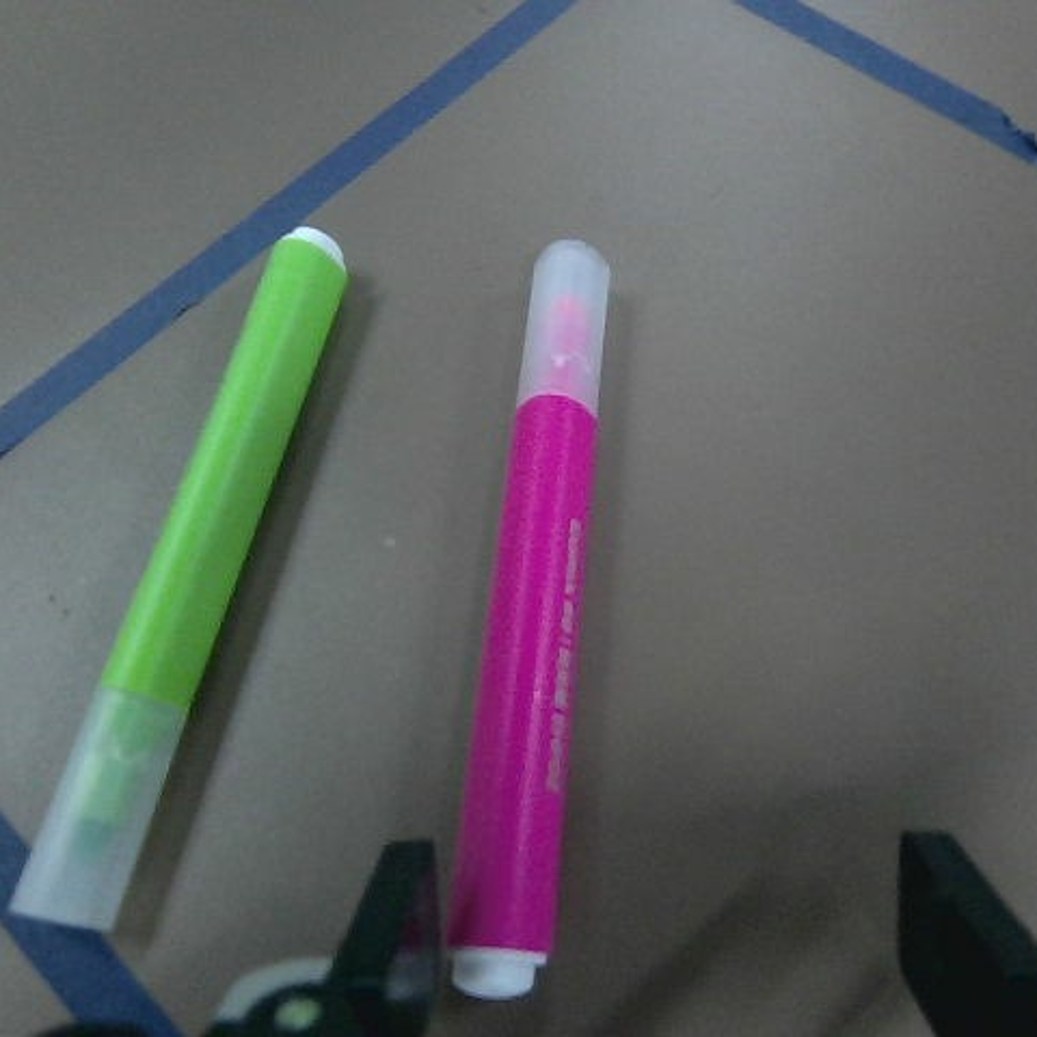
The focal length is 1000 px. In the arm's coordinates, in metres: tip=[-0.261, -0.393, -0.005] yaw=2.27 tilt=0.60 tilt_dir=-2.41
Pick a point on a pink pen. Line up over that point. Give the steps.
Pink pen: at (515, 776)
Going straight down, the gripper lands at: (663, 880)
Offset right in the picture ≈ -0.022 m
Offset up in the picture ≈ 0.014 m
Picture right, in the arm's axes = (cos(yaw), sin(yaw)) = (cos(2.27), sin(2.27)) = (-0.644, 0.765)
Picture up, in the arm's axes = (-sin(yaw), cos(yaw)) = (-0.765, -0.644)
Move = offset right × picture right + offset up × picture up = -0.022 × (-0.644, 0.765) + 0.014 × (-0.765, -0.644) = (0.003, -0.026) m
Target = tip + move = (-0.261, -0.393) + (0.003, -0.026) = (-0.258, -0.419) m
Distance to move = √(0.003² + (-0.026)²) = 0.026 m
Lined up before moving (within 0.02 m)? 0.026 ≥ 0.02, so no
